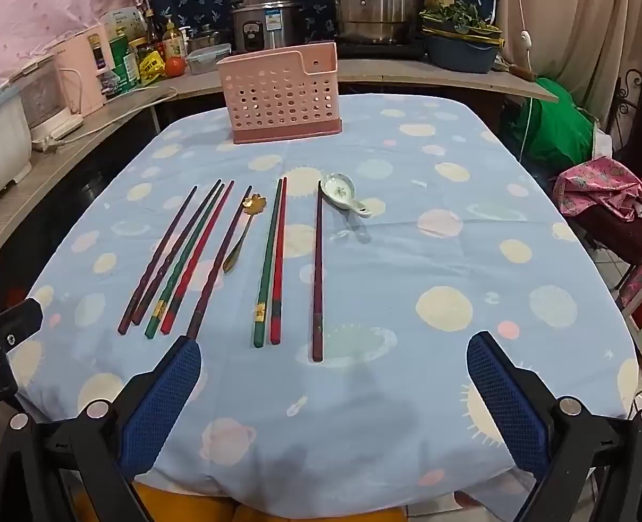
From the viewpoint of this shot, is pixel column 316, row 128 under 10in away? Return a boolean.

false

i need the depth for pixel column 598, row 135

It's 77.7cm away.

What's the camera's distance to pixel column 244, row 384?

It's roughly 22.7cm from the lens.

